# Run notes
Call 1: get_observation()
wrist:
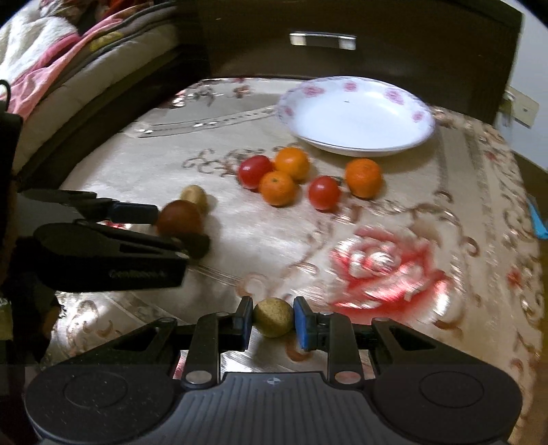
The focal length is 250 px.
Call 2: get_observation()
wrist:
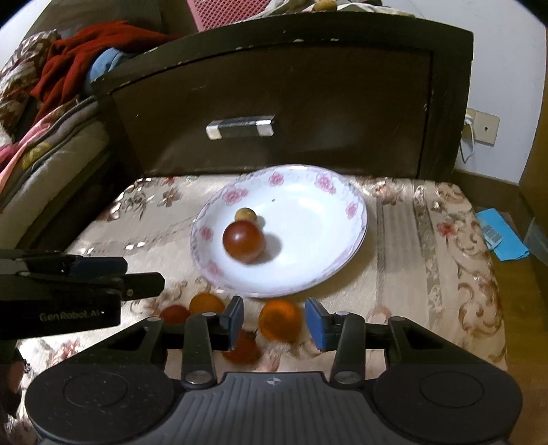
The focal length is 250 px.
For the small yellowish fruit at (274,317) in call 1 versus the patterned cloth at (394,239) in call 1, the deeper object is the patterned cloth.
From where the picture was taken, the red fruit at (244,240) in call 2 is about 23.6 centimetres away.
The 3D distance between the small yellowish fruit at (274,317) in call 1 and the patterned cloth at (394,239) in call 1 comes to 11.8 centimetres.
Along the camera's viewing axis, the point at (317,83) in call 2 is 23.7 centimetres out.
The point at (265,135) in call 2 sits 30.6 centimetres from the camera.
